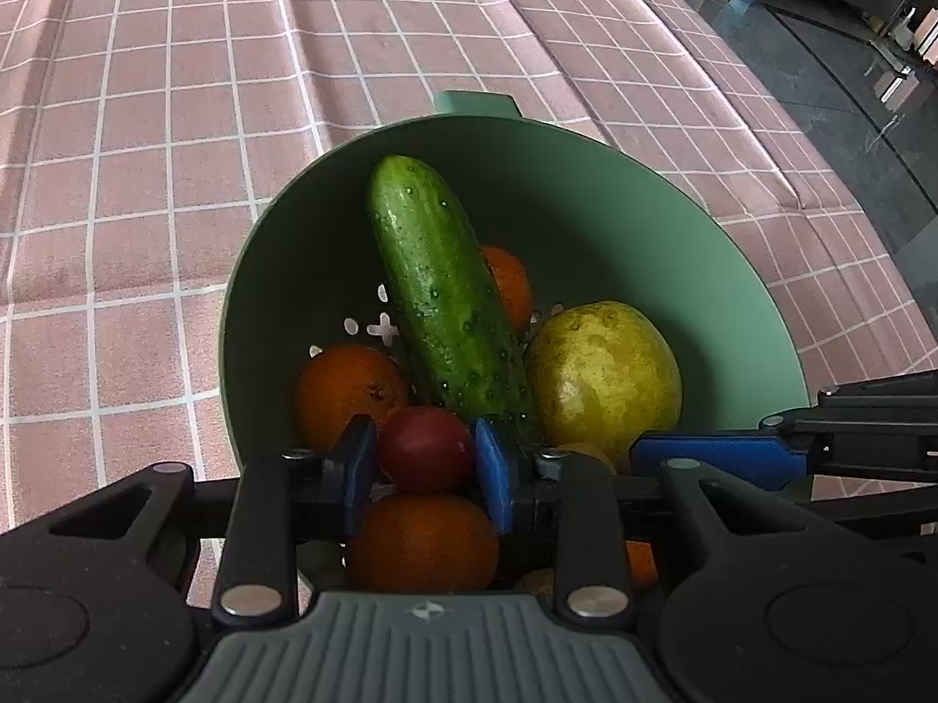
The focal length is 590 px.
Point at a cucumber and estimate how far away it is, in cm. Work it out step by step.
Location: (439, 282)
Edges: (397, 319), (498, 291)
Size in the image = sqrt((498 - 397)**2 + (319 - 291)**2) = 105 px
Real size ~ 3.3 cm
Depth = focal length * real size / size in the image = 590 * 3.3 / 105 = 18.5 cm
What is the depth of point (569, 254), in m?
0.246
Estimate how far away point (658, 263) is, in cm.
22.9
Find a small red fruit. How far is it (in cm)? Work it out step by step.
Location: (425, 449)
Edges: (425, 405), (425, 495)
Size in the image = 495 - 405 = 90 px
Real size ~ 2.6 cm
Depth = focal length * real size / size in the image = 590 * 2.6 / 90 = 17.0 cm
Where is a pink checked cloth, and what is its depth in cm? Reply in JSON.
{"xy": [107, 156], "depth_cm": 25.8}
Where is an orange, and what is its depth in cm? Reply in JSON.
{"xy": [425, 539], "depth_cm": 15.2}
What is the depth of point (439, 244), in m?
0.180
